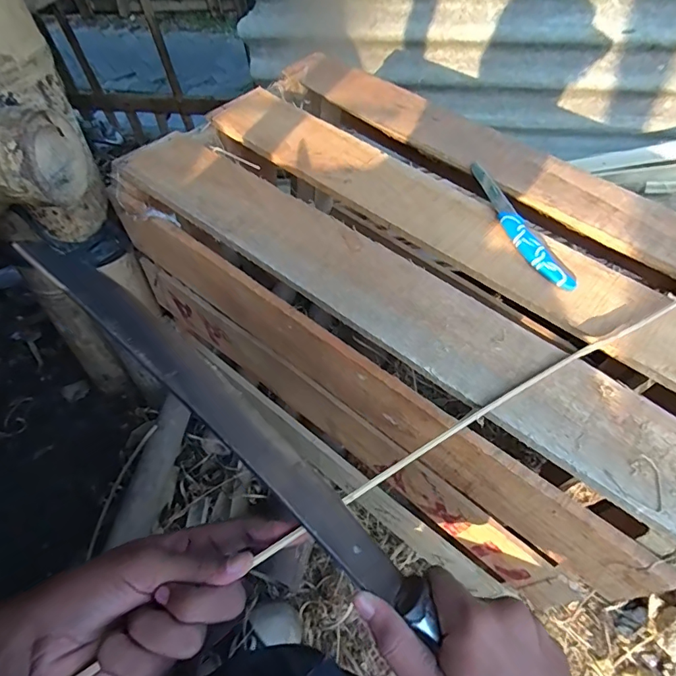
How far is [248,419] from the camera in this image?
0.883ft

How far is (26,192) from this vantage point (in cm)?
36.0

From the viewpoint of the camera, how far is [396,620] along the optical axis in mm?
227

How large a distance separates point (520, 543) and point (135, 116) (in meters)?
1.452

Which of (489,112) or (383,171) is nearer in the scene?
(383,171)

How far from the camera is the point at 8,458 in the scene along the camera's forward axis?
722 mm

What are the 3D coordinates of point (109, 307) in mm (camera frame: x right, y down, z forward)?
(-128, -17, 256)

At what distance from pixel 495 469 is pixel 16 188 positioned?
42.5 centimetres

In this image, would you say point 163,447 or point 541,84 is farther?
point 541,84

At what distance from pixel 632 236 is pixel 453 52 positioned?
615 millimetres

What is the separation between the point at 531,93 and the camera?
34.74 inches

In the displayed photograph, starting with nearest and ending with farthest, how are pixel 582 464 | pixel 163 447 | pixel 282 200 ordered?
1. pixel 582 464
2. pixel 282 200
3. pixel 163 447

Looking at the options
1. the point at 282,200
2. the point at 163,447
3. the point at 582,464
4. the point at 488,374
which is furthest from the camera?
the point at 163,447

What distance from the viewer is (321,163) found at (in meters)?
0.484

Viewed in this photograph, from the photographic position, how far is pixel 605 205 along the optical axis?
0.463 meters

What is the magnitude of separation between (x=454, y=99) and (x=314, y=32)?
11.70 inches

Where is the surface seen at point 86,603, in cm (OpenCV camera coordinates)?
(-12.9, 13.6, 23.1)

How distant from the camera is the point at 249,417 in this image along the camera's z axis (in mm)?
272

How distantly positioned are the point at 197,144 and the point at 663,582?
55.7 cm

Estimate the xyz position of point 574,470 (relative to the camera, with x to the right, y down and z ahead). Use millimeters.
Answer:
(159, 89, 304)

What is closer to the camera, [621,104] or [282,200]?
[282,200]

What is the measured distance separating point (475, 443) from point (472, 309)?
11.0 centimetres

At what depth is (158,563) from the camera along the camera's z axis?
24.6cm
